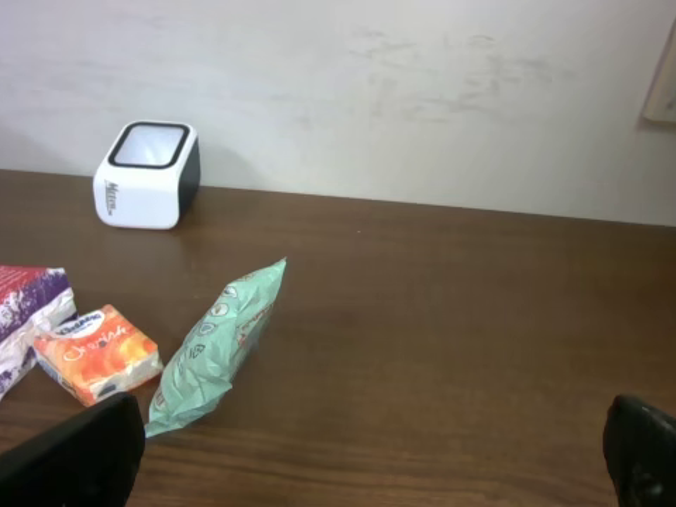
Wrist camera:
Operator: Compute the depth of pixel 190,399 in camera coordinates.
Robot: Pixel 190,399 sits about 0.269 m away.
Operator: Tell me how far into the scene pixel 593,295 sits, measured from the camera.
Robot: 0.443 m.
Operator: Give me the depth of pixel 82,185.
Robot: I'd estimate 0.624 m.
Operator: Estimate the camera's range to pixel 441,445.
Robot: That's 0.287 m.
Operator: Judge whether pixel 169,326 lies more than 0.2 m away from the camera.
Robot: Yep
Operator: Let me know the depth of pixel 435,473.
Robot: The depth is 0.269 m.
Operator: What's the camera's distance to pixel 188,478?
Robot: About 0.264 m from the camera.
